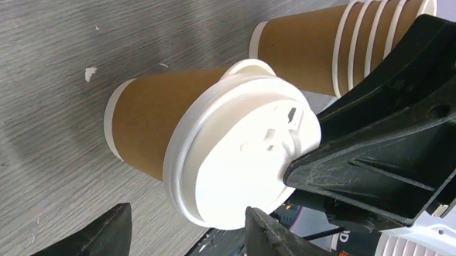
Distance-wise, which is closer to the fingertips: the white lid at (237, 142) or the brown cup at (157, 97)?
the white lid
